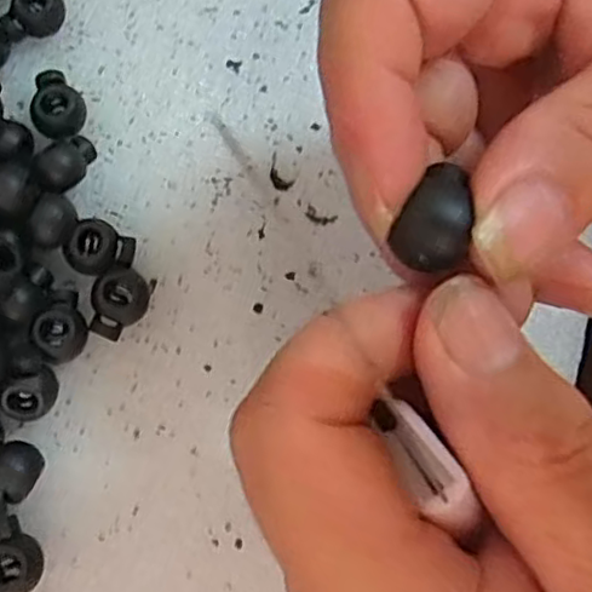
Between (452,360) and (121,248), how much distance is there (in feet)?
0.369

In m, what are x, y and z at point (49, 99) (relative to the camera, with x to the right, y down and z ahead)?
(-0.071, -0.056, 0.210)

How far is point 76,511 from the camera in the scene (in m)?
0.204

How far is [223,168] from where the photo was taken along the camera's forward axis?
0.224 m

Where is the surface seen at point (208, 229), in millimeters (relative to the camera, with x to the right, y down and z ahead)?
(-26, -20, 220)

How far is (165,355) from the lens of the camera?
213mm

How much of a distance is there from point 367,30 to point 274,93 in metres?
0.106

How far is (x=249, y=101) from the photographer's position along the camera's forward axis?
8.94 inches

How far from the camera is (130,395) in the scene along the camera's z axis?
0.211 metres

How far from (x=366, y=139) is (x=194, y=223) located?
102 millimetres

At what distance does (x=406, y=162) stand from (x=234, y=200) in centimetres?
10.3

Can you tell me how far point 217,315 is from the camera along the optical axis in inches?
8.51

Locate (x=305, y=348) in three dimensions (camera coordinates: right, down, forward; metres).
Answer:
(0.001, 0.009, 0.133)

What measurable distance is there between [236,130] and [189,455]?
0.313 ft

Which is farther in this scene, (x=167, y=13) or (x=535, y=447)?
(x=167, y=13)

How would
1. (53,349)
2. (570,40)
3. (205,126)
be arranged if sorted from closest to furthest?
(570,40) → (53,349) → (205,126)

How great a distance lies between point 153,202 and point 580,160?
125mm

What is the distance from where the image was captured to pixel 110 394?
210 millimetres

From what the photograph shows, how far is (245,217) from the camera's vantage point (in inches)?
8.73

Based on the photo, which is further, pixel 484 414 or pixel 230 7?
pixel 230 7

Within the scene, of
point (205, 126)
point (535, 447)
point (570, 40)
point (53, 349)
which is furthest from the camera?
point (205, 126)

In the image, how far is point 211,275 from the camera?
0.715 ft

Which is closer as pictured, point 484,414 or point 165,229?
point 484,414
